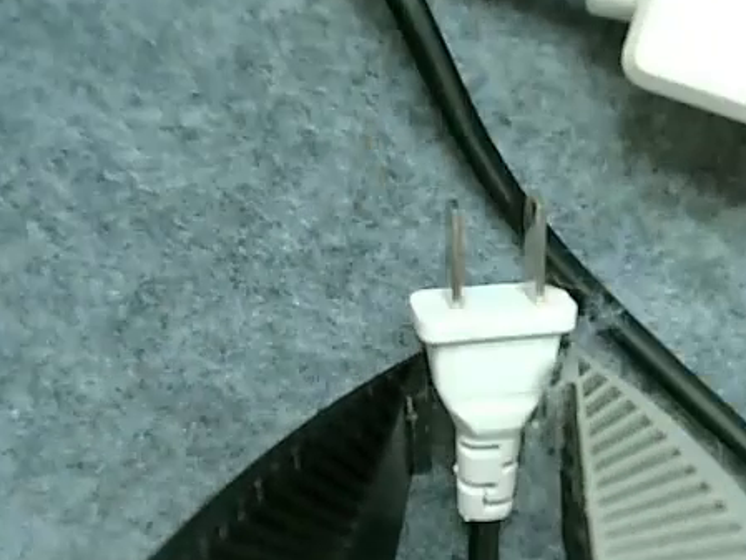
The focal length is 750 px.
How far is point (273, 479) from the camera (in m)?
0.10
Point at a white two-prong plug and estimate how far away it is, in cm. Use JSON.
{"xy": [492, 336], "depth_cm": 10.9}
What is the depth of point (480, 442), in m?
0.12
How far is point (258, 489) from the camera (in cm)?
9.5
